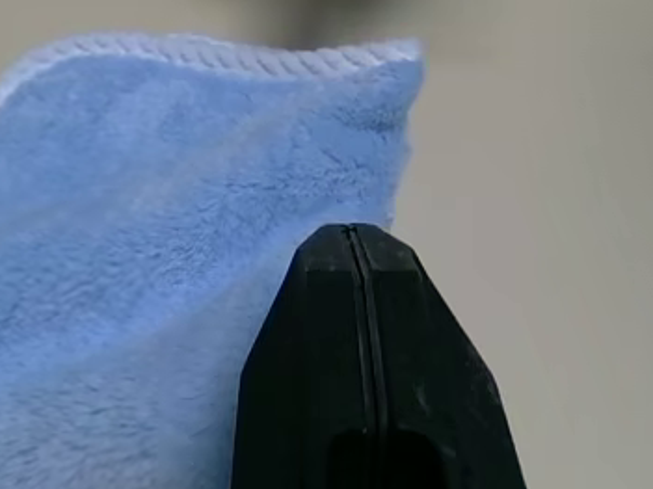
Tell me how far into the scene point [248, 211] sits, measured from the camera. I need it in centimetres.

16.4 centimetres

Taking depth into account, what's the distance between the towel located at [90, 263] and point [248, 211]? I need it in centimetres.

3.6 centimetres

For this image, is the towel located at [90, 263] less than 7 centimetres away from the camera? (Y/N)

N

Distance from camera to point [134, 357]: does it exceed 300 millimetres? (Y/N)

N

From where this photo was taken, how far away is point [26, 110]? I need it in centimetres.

17.9 centimetres

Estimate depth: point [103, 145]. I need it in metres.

0.178 metres

